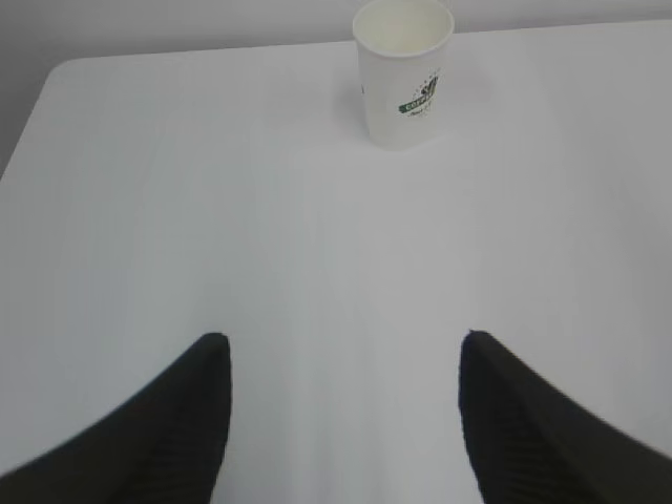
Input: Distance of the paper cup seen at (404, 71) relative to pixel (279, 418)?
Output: 28.5 cm
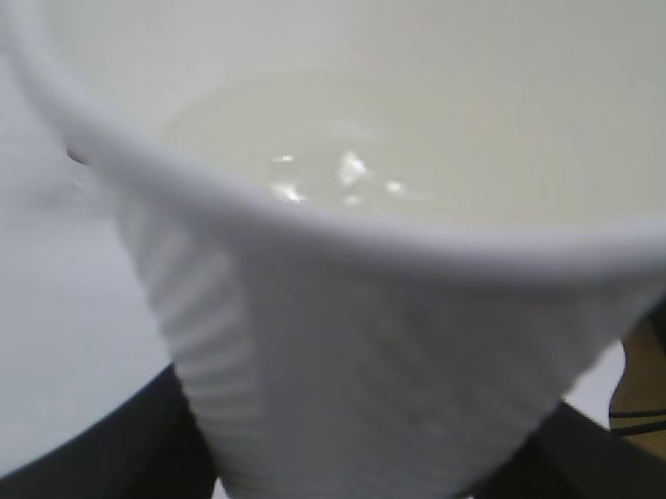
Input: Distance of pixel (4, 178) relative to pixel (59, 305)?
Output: 13.9 cm
